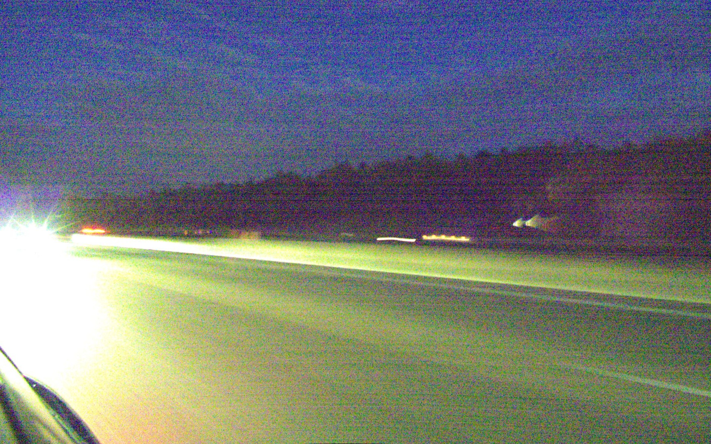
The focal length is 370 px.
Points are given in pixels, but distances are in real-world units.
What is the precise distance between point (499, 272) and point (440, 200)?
31.0 meters

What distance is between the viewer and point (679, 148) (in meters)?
26.6

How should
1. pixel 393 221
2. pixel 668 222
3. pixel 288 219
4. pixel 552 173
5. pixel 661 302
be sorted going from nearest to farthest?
pixel 661 302 < pixel 668 222 < pixel 552 173 < pixel 393 221 < pixel 288 219

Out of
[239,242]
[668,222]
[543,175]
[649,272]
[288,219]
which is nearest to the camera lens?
[649,272]

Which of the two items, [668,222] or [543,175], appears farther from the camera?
[543,175]

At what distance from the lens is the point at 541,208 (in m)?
31.8

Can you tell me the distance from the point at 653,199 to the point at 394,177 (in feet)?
79.3

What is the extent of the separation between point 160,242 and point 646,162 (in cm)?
3412

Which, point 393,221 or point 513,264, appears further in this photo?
point 393,221

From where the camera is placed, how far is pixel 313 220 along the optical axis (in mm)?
51159

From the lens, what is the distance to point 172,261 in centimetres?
1582

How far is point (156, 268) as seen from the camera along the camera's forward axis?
518 inches

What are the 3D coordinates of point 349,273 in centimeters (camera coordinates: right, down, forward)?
(-3, 153, 1104)

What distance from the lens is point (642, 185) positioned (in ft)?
101

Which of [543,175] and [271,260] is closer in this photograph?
[271,260]

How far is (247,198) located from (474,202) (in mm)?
41404

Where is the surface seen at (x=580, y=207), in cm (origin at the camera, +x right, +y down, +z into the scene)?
(1847, -105, 2964)

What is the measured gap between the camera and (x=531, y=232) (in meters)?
30.4

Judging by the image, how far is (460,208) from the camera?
38.9 metres

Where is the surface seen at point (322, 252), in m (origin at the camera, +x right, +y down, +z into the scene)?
(-0.97, 1.12, 13.20)

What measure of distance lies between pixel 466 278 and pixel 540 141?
37934mm

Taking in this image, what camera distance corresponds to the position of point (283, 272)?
11483mm

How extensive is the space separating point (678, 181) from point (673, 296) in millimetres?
25865
